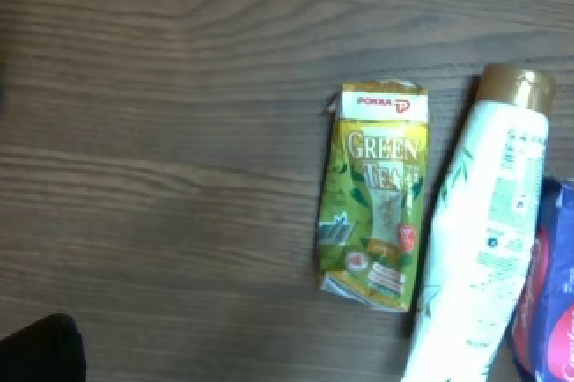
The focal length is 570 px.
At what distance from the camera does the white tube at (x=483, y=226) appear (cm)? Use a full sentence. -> The camera is separated from the white tube at (x=483, y=226) by 35.5 centimeters.
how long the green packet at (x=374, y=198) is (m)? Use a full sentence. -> At its longest, the green packet at (x=374, y=198) measures roughly 0.130 meters.
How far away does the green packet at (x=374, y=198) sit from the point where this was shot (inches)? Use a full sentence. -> The green packet at (x=374, y=198) is at a depth of 13.4 inches.
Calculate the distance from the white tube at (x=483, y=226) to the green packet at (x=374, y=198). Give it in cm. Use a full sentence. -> A straight line from the white tube at (x=483, y=226) to the green packet at (x=374, y=198) would be 7.2 centimeters long.
